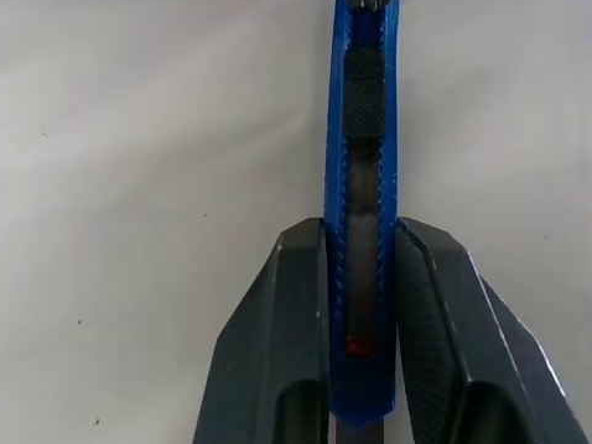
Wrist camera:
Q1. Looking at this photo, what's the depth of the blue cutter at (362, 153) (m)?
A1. 0.097 m.

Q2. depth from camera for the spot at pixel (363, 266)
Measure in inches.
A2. I'd say 3.6 in.

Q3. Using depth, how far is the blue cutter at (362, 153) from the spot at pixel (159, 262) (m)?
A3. Straight line: 0.049 m.

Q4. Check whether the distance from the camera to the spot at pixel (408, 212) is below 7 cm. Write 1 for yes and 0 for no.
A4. 0

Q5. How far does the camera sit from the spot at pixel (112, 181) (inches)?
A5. About 4.5 in from the camera.

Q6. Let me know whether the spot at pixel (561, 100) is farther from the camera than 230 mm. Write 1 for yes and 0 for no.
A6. 0

